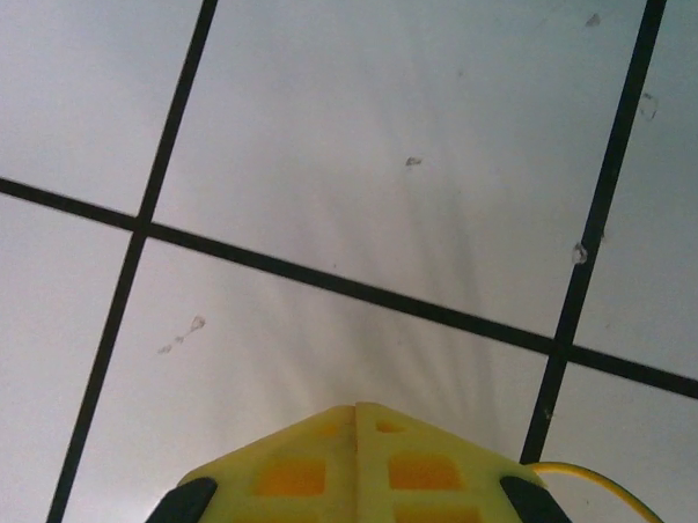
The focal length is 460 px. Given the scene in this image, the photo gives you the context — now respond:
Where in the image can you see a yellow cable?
(605,479)

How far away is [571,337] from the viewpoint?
9.8 cm

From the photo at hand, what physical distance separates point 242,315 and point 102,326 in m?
0.035

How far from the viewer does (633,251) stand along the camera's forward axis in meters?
0.097

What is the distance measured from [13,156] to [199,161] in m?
0.049

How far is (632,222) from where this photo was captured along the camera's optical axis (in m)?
0.098

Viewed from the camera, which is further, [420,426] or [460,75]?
[460,75]

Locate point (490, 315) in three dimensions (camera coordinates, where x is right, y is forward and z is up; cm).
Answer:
(3.1, 10.0, -1.2)

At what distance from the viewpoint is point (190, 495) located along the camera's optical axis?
60 mm

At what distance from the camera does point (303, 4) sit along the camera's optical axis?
108 millimetres

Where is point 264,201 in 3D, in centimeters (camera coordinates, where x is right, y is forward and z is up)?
(-2.0, 10.6, 1.4)

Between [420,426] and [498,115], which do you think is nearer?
[420,426]

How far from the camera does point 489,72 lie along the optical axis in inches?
4.04

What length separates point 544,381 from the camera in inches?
3.85

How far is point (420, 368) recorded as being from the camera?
3.96 inches

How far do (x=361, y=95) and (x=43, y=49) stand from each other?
8.2cm

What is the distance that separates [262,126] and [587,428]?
3.87 inches

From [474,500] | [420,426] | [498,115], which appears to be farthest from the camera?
[498,115]
